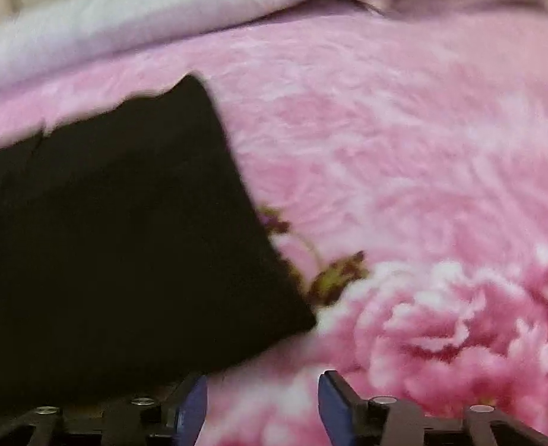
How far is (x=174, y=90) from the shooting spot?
540 millimetres

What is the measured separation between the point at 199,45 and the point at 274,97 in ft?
1.11

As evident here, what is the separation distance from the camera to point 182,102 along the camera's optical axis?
0.50 meters

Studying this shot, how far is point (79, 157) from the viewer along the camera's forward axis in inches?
16.71

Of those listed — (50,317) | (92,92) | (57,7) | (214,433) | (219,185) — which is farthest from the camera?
(57,7)

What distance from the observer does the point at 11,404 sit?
178 millimetres

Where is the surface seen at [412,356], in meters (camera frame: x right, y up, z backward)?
(0.066, -0.061, -0.195)

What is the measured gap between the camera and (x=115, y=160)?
38.9 centimetres

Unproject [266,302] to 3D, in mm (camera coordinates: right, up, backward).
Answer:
(-3, -38, -214)

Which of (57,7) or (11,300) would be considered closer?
(11,300)

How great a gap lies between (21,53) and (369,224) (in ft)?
2.58

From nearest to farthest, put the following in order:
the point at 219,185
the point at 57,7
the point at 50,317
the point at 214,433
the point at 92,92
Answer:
1. the point at 214,433
2. the point at 50,317
3. the point at 219,185
4. the point at 92,92
5. the point at 57,7

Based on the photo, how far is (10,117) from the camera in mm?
646

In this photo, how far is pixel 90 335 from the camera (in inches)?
8.32

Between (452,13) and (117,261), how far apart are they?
0.83 metres

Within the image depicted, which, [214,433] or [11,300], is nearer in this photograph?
[214,433]

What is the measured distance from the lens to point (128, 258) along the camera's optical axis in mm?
259

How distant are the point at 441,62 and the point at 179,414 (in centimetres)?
58.6

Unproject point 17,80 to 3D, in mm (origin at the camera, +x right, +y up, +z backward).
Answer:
(-495, 294, -738)

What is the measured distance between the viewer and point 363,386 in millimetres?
187

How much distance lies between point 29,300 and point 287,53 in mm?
536

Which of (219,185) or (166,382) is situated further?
(219,185)

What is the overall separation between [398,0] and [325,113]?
504mm
